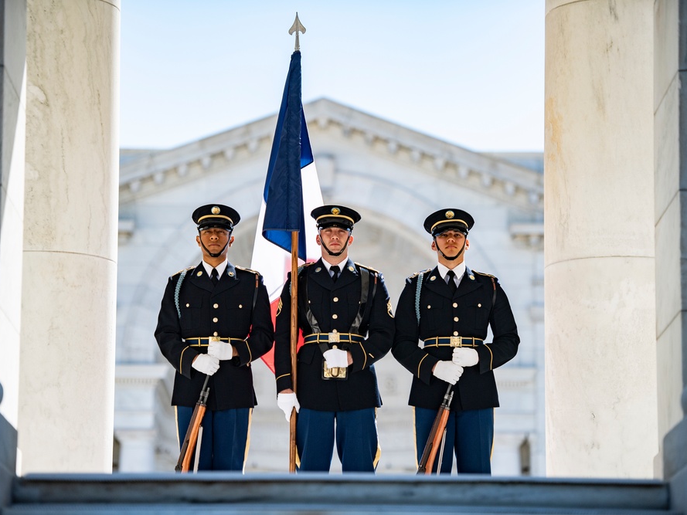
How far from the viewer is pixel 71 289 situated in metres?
13.5

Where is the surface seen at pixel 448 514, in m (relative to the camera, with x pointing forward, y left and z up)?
(9.21, -0.65, -1.59)

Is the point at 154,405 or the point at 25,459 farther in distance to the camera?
the point at 154,405

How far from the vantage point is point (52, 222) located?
13.6 meters

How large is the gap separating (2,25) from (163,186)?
24.0 metres

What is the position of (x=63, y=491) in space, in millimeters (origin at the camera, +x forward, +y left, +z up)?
(9610, 1810, -1515)

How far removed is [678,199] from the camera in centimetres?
1049

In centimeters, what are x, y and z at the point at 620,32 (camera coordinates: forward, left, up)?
(1402, -261, 213)

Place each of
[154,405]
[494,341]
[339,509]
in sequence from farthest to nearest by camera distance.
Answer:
1. [154,405]
2. [494,341]
3. [339,509]

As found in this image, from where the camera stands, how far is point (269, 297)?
13.7m

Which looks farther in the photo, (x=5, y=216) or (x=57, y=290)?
(x=57, y=290)

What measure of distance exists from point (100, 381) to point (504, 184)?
71.6 feet

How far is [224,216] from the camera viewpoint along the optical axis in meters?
12.4

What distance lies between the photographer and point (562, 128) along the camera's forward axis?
14063mm

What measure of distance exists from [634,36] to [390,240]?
22046mm

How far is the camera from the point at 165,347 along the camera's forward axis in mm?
12205

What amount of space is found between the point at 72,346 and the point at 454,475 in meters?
4.89

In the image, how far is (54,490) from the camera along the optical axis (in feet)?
31.7

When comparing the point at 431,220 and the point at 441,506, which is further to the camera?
the point at 431,220

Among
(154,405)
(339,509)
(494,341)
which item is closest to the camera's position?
(339,509)

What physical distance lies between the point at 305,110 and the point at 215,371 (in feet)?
71.8

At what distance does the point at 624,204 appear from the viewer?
13.8m

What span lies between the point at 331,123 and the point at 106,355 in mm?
21382
